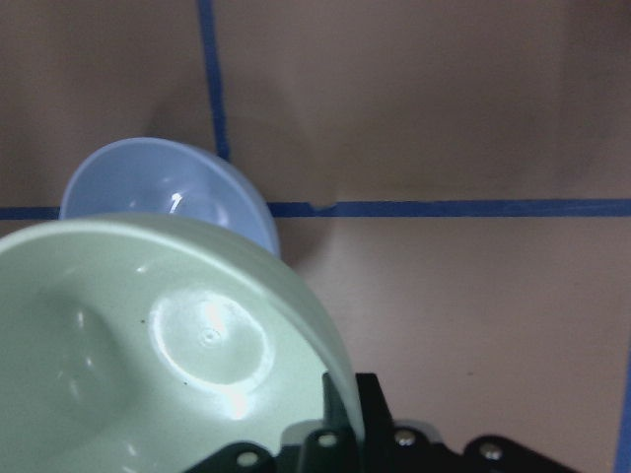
The surface at (556, 130) nearer to the lens than the surface at (501, 459)?
a: No
b: Yes
a
Which is the more faraway one, the surface at (54, 300) or the surface at (327, 162)?
a: the surface at (327, 162)
b: the surface at (54, 300)
a
Can you measure the surface at (556, 130) to the surface at (327, 162)?
a: 68 mm
b: 38 mm
c: 124 mm
d: 225 mm
c
Does the surface at (446, 399) lie beyond 220 mm of the camera?
a: Yes
b: No
a
How much distance separates the camera from the surface at (577, 261)?
a: 74 mm
b: 255 mm
c: 475 mm
d: 138 mm
b
Distance of the surface at (357, 40) from the lens?
a: 396 mm
b: 157 mm
c: 628 mm
d: 249 mm
d
Measure the surface at (357, 40) to the surface at (446, 399), straight line.
a: 229 mm
b: 106 mm
c: 49 mm
d: 23 mm
a
